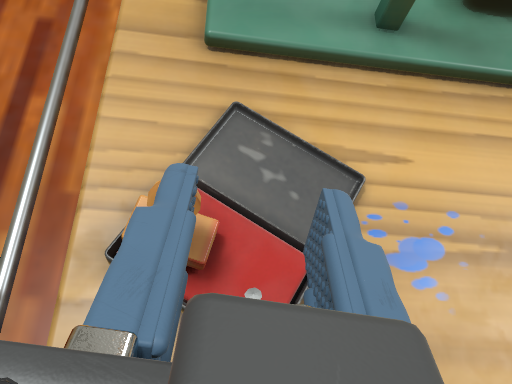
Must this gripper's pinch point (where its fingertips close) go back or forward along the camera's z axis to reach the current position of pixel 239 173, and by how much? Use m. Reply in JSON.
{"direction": "forward", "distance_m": 0.142}

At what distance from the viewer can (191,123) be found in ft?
1.037

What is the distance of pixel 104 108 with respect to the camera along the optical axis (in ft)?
1.018

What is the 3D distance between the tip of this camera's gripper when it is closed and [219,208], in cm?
11.9

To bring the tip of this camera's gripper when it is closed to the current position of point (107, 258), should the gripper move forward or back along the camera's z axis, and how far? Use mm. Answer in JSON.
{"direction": "forward", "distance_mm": 91}

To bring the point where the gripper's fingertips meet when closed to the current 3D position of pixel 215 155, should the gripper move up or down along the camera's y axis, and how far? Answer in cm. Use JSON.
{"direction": "up", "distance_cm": 3.1}

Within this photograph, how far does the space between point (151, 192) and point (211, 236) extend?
0.173 ft

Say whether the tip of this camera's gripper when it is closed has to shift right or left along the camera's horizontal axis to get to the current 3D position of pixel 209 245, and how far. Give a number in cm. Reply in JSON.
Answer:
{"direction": "left", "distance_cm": 2.5}

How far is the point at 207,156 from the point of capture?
30.3cm

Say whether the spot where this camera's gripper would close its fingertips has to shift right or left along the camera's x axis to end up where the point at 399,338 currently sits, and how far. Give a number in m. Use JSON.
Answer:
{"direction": "right", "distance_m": 0.018}

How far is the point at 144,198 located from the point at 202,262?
0.049 metres

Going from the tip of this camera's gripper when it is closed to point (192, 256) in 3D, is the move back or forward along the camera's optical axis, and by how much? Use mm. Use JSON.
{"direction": "forward", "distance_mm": 81}

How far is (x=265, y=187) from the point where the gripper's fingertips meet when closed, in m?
0.141

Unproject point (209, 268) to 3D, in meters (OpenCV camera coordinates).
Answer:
(-0.027, 0.044, 0.257)

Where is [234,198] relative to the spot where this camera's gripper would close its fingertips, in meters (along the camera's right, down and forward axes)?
(-0.013, -0.002, 0.133)

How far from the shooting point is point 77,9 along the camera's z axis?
0.443m

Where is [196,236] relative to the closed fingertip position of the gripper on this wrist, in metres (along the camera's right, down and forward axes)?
(-0.032, 0.018, 0.087)

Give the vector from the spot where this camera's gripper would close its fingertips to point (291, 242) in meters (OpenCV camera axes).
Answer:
(0.023, 0.025, 0.118)

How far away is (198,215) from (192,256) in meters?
0.024

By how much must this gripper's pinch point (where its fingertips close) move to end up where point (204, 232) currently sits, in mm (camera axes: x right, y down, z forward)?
(-28, 16, 89)
